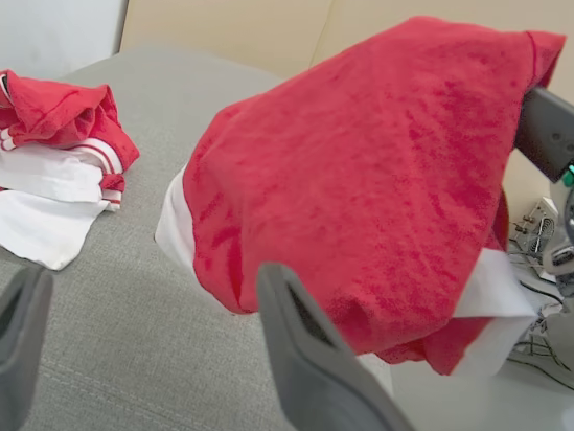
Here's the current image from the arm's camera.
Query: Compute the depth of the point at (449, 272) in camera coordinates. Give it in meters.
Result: about 0.193m
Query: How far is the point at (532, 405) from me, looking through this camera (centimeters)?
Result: about 107.0cm
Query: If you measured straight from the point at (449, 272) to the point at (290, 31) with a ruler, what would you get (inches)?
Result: about 55.8in
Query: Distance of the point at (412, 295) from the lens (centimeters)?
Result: about 19.0cm
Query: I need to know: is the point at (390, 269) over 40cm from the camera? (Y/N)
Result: N
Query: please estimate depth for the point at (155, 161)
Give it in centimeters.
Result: about 53.7cm
